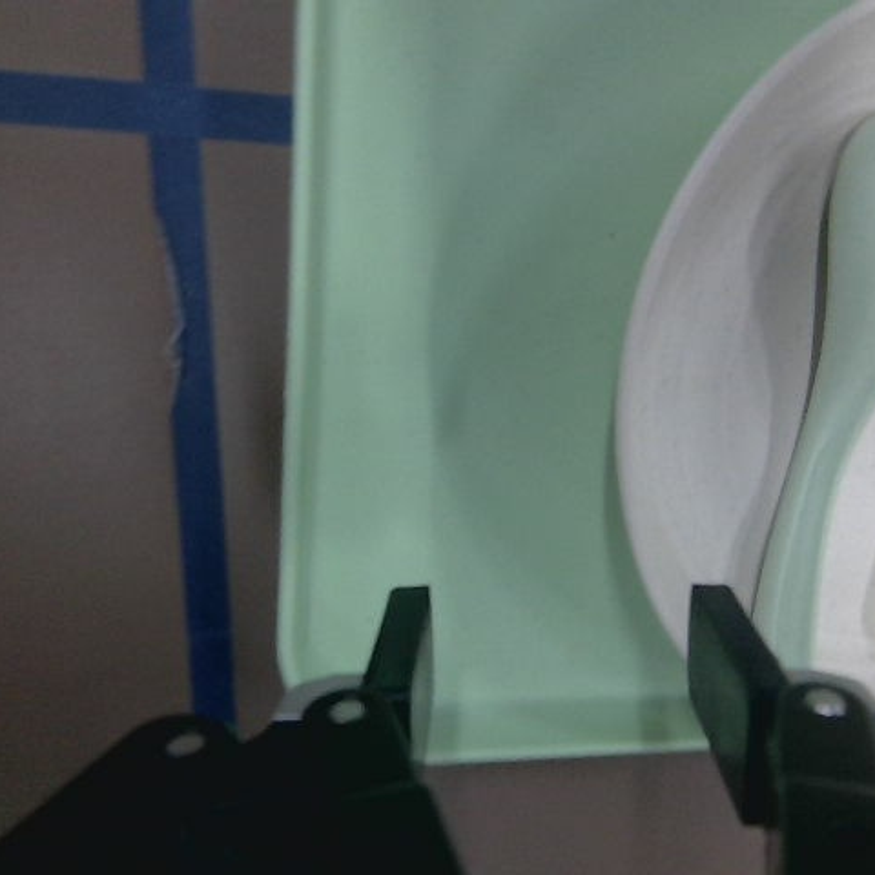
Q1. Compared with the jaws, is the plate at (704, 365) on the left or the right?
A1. right

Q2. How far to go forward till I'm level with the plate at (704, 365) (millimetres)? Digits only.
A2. 51

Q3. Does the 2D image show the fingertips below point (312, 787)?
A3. no

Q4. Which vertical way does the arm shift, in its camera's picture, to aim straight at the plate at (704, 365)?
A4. up

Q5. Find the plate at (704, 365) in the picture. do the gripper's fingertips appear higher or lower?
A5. lower

